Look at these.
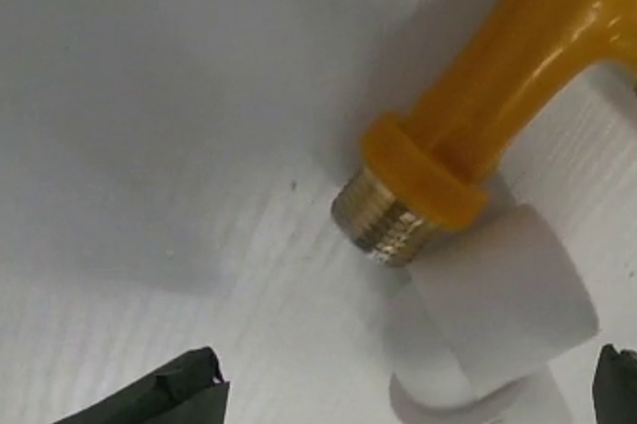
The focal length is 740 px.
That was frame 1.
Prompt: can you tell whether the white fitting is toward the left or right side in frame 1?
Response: right

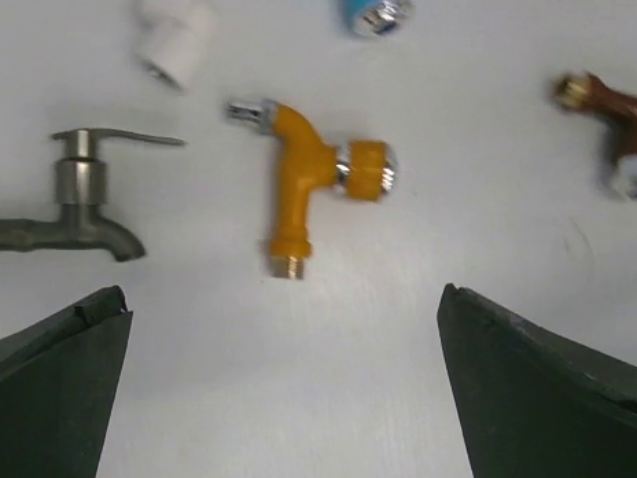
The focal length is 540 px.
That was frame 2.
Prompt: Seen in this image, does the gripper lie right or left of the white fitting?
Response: right

